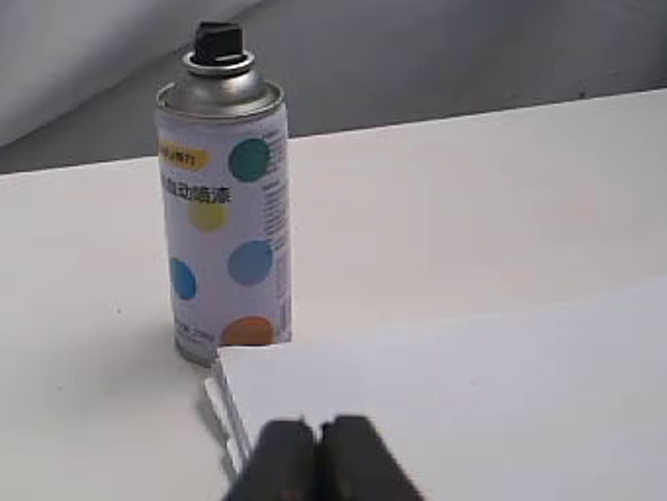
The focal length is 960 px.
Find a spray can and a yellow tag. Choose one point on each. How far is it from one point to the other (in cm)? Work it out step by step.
Spray can: pixel (220, 116), depth: about 41.1 cm
Yellow tag: pixel (177, 155), depth: about 42.3 cm
Gap in the image plane: about 2.5 cm
Depth gap = 42.3 - 41.1 = 1.2 cm
Total distance = sqrt(gap in the image plane^2 + depth gap^2) = sqrt(2.5^2 + 1.2^2) = 2.8 cm
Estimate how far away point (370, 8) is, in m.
1.023
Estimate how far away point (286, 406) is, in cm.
43.6
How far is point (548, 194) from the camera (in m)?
0.643
